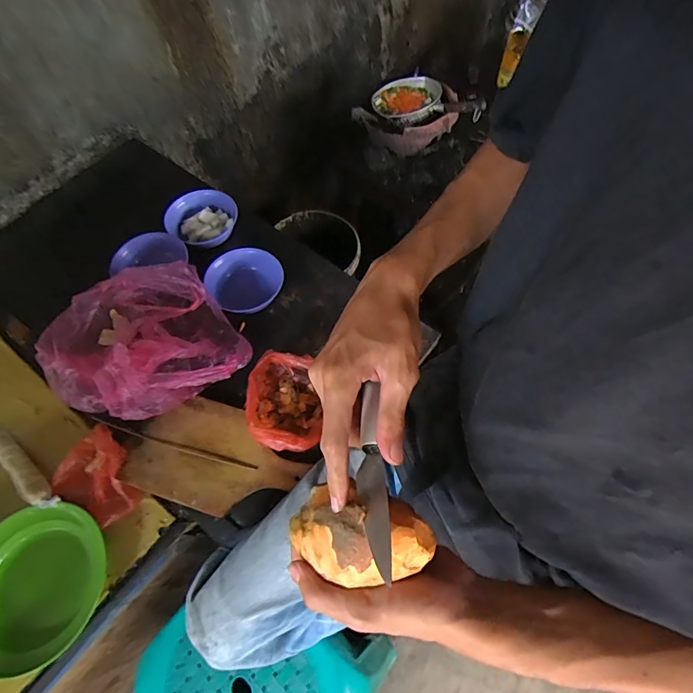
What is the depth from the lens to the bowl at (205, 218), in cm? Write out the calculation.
Edges: (163, 217), (237, 217)
True size across the view ≈ 15.2 cm
Size in pixels = 237 − 163 = 74 px
Focal length ≈ 430 px
Distance from the camera = focal length × true size / size in pixels = 430 × 15.2 / 74 = 88.3 cm
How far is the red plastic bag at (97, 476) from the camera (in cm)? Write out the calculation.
Edges: (70, 449), (131, 512)
True size across the view ≈ 13.9 cm
Size in pixels = √((131 − 70)² + (512 − 449)²) = 88 px
Distance from the camera = focal length × true size / size in pixels = 430 × 13.9 / 88 = 67.9 cm
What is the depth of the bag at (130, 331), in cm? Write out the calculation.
Edges: (51, 388), (215, 300)
True size across the view ≈ 32.2 cm
Size in pixels = √((215 − 51)² + (388 − 300)²) = 186 px
Distance from the camera = focal length × true size / size in pixels = 430 × 32.2 / 186 = 74.4 cm
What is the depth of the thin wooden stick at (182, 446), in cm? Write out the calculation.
Edges: (93, 420), (257, 469)
True size across the view ≈ 27.4 cm
Size in pixels = √((257 − 93)² + (469 − 420)²) = 171 px
Distance from the camera = focal length × true size / size in pixels = 430 × 27.4 / 171 = 68.9 cm
